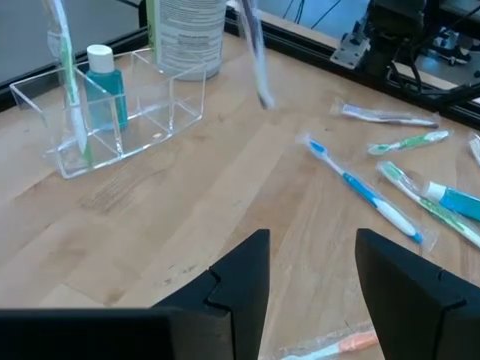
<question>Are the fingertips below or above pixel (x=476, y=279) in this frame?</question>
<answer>above</answer>
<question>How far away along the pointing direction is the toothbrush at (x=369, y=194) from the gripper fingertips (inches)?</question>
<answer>10.2</answer>
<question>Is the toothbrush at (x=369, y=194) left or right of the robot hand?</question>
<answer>right</answer>
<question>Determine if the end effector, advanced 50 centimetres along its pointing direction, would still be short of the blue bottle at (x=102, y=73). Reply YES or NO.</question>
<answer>NO</answer>
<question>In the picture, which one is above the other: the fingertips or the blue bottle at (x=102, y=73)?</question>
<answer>the blue bottle at (x=102, y=73)</answer>
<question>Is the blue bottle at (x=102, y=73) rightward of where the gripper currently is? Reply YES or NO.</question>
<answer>NO</answer>
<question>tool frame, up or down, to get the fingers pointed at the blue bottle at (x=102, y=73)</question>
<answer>up</answer>
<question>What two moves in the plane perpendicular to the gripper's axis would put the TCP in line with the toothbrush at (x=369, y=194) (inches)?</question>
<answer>right by 3.6 and down by 3.4</answer>
